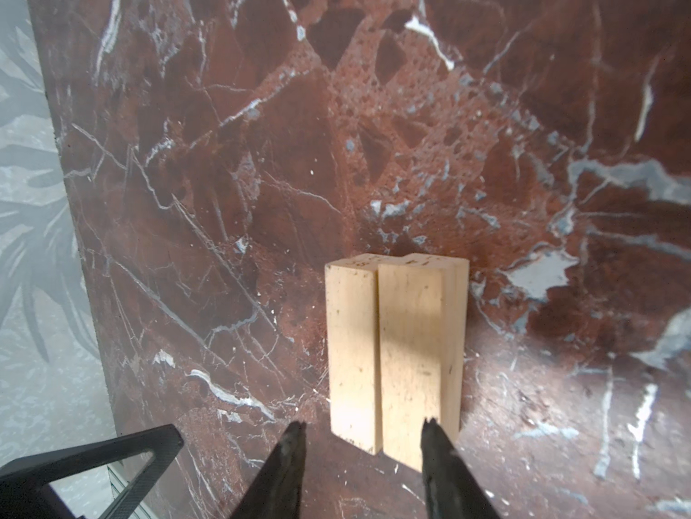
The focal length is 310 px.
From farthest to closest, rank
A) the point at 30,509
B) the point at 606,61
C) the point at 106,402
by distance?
the point at 106,402 → the point at 30,509 → the point at 606,61

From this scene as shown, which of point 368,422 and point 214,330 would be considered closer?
point 368,422

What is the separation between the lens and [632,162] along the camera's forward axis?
88mm

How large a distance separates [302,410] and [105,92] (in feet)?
1.069

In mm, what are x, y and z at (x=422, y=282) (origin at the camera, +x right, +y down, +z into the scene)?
(26, 7, 103)

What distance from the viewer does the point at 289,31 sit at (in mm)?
158

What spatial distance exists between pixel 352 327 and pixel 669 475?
113mm

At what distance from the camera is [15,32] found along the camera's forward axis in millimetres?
443

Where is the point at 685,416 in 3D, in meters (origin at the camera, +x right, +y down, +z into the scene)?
(0.104, 0.045, 0.089)

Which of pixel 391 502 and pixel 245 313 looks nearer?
pixel 391 502

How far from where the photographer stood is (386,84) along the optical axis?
13.1 cm

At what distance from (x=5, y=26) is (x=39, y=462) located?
1.843 feet

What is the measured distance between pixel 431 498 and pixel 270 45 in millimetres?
198

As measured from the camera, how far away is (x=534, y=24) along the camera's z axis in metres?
0.097

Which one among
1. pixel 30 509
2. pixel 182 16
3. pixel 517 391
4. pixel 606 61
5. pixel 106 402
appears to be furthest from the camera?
pixel 106 402

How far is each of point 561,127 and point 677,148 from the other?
29 millimetres

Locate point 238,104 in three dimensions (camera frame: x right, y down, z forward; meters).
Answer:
(-0.065, -0.088, 0.190)

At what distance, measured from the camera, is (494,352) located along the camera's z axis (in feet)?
0.396

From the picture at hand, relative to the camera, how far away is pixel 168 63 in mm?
229

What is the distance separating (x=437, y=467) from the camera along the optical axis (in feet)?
0.243

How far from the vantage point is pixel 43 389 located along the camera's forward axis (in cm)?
48.5

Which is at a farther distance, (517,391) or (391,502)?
(391,502)

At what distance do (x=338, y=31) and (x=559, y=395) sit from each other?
168mm
